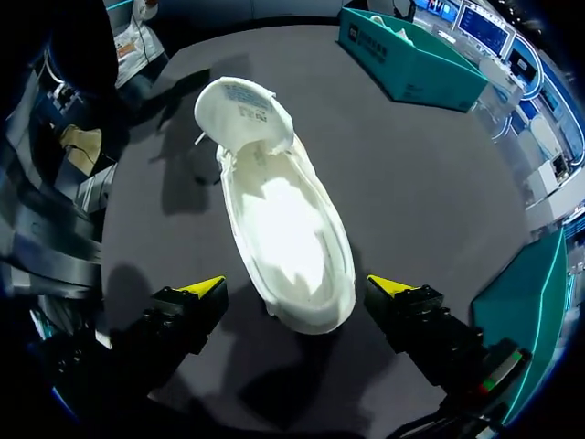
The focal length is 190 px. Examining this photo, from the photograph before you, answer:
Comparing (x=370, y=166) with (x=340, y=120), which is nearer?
(x=370, y=166)

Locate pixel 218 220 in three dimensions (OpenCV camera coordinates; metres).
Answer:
(-0.100, 0.013, 0.236)

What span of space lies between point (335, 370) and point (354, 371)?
2.5 cm

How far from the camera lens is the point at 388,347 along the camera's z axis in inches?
6.95

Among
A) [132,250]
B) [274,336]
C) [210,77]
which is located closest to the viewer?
[274,336]

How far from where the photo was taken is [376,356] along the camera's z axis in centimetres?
17.3

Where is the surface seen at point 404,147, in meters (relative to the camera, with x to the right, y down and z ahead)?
(0.182, -0.106, 0.280)

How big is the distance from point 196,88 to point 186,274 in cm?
41.2

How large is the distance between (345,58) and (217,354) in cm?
66.8

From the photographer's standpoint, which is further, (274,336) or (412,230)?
(412,230)

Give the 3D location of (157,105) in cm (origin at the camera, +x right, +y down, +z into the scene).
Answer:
(-34.8, -26.2, 33.9)

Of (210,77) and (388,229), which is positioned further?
(210,77)

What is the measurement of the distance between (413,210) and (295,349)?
238mm

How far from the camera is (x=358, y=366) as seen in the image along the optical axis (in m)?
0.169

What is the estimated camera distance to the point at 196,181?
25.7cm

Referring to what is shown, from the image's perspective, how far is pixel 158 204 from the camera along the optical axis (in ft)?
0.802

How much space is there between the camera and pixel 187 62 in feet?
1.402

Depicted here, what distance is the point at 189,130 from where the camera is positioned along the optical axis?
0.972ft

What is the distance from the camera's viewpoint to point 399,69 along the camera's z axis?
26.4 centimetres

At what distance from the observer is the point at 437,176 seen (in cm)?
26.0

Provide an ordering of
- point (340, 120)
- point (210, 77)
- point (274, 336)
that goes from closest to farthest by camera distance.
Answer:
point (274, 336) → point (340, 120) → point (210, 77)

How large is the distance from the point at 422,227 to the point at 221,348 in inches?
12.15

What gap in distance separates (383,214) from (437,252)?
103 millimetres
